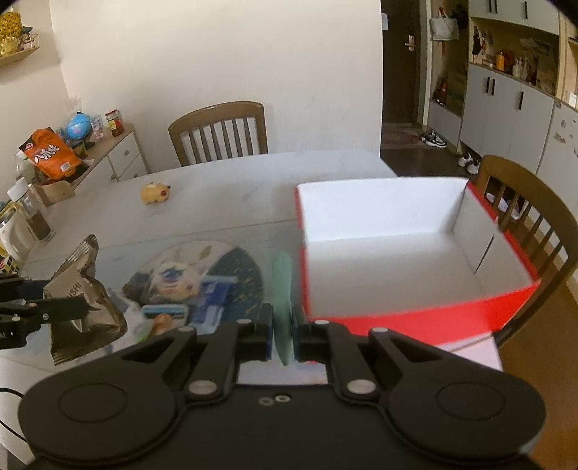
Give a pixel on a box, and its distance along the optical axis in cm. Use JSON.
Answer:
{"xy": [482, 241], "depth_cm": 31.8}

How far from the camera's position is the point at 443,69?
2.039 meters

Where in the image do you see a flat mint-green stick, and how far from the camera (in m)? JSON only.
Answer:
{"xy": [282, 286], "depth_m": 0.135}

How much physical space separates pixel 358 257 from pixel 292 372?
7.98 inches

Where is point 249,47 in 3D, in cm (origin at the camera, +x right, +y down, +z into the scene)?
(-15.5, -89.5, 95.9)

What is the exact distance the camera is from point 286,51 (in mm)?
987

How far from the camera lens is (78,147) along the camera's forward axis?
91.2 cm

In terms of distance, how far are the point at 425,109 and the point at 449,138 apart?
1.635 feet

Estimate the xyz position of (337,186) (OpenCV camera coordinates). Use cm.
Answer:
(7.5, -8.5, 36.6)

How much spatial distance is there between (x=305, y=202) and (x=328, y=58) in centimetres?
104.3

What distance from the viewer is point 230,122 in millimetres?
1200

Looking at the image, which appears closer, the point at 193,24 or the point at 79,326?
the point at 79,326

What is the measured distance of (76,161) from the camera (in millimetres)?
725

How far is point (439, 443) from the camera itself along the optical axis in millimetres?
34

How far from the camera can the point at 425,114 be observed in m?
2.508

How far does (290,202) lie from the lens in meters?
0.528

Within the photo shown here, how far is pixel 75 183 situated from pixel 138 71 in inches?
25.67

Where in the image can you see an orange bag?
(51, 154)

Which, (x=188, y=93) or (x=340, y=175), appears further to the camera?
(x=188, y=93)

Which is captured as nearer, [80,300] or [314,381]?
[80,300]
